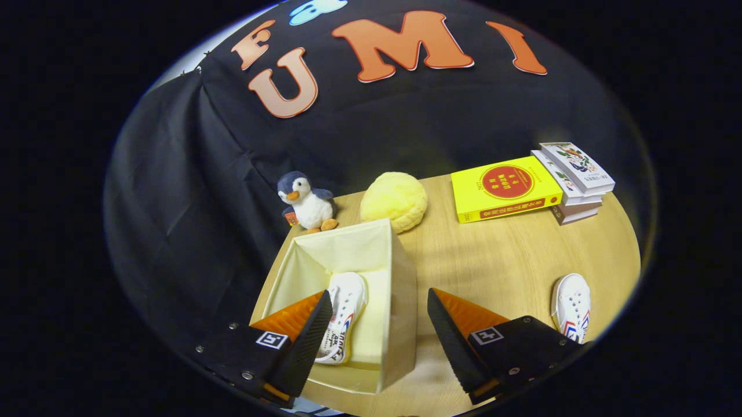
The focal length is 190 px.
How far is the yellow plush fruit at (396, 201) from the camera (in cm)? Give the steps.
Physical span ≈ 14.2 cm
Opposite edges: (366, 191), (424, 211)
Span in pixels = √((424 - 366)² + (211 - 191)²) = 61 px
Depth = focal length × physical span / span in pixels = 190 × 14.2 / 61 = 44.2 cm
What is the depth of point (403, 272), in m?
0.261
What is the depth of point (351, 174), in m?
0.744
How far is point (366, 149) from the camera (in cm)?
64.4
